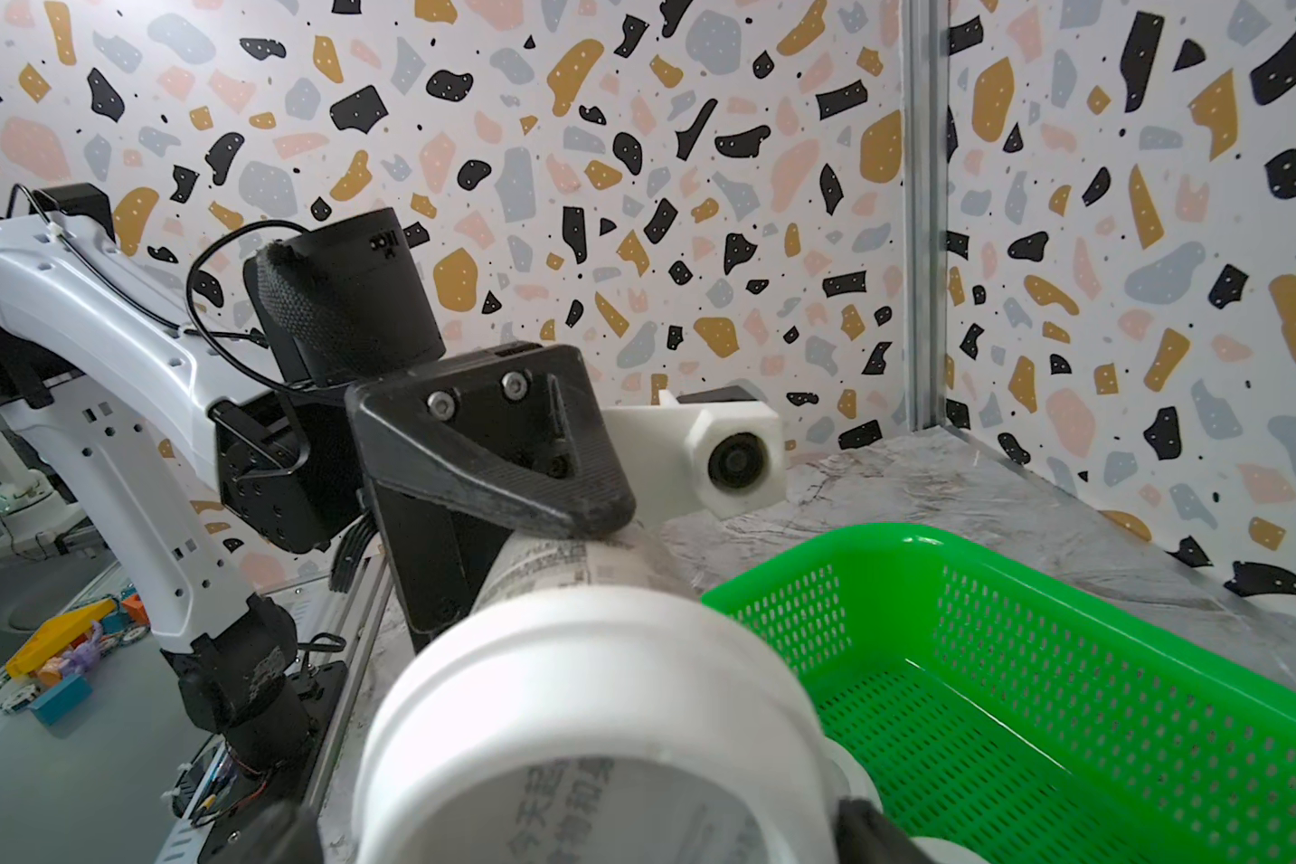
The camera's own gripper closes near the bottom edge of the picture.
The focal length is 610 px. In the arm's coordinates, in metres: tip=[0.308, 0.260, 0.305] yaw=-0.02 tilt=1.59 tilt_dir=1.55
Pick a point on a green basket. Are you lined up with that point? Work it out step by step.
Green basket: pixel (1222, 837)
Where the gripper would land if lowered straight down: (576, 831)
Gap right in the image ~ 0.266 m
Gap up in the image ~ 0.139 m
Image right, in the arm's axes = (cos(yaw), sin(yaw)) = (cos(-0.02), sin(-0.02)) = (1.000, -0.020)
Image up, in the arm's axes = (-sin(yaw), cos(yaw)) = (0.020, 1.000)
Move = gap right * image right + gap up * image up = 0.266 * (1.000, -0.020) + 0.139 * (0.020, 1.000) = (0.269, 0.134) m
Target = tip + move = (0.308, 0.260) + (0.269, 0.134) = (0.577, 0.394) m
Length of the move = sqrt(0.269**2 + 0.134**2) = 0.301 m
Lined up (within 0.02 m)? 0.301 >= 0.02, so no
